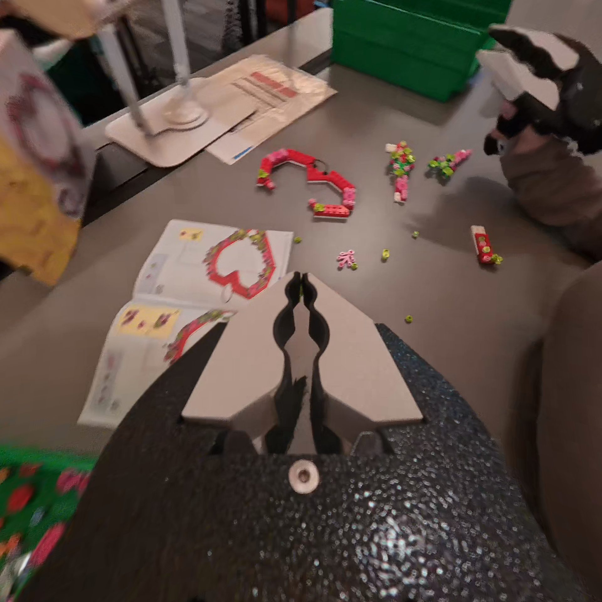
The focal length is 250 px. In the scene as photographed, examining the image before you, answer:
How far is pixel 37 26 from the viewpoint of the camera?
3.312 ft

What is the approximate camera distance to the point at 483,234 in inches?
13.46

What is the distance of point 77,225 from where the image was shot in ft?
1.087

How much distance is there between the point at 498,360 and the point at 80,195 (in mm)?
560

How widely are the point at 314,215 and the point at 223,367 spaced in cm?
31.4

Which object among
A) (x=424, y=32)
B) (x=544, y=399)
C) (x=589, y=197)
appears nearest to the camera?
(x=544, y=399)

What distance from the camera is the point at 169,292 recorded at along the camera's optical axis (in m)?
0.293

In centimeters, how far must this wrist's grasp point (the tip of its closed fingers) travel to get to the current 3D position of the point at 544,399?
26.1

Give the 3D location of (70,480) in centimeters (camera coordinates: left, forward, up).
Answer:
(19.6, 21.4, -15.3)

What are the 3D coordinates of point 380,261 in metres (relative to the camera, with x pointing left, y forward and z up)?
(-0.104, 0.330, 0.051)

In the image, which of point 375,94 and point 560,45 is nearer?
point 560,45

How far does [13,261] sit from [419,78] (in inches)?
26.84

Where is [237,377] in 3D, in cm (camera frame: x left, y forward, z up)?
(1.9, 7.4, -2.2)

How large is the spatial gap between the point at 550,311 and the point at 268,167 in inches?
16.30

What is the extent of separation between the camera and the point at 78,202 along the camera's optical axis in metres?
0.339

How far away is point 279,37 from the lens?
589 mm

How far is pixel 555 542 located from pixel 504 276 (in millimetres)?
262

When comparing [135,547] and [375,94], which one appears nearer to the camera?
[135,547]

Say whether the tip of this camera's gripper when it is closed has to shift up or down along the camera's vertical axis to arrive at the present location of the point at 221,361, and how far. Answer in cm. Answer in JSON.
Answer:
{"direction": "down", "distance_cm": 3.4}

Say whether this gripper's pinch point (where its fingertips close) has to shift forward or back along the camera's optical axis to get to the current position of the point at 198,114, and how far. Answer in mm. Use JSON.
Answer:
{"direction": "forward", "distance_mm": 281}

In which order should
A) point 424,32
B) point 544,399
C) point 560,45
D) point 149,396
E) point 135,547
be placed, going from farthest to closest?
1. point 424,32
2. point 560,45
3. point 544,399
4. point 149,396
5. point 135,547

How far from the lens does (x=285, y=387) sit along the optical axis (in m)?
0.073

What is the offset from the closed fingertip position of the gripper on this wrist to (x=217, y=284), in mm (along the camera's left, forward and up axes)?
(99, 146, 5)

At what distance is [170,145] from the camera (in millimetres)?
407

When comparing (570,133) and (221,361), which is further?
(570,133)

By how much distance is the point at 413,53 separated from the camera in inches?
18.07

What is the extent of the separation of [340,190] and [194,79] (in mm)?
398
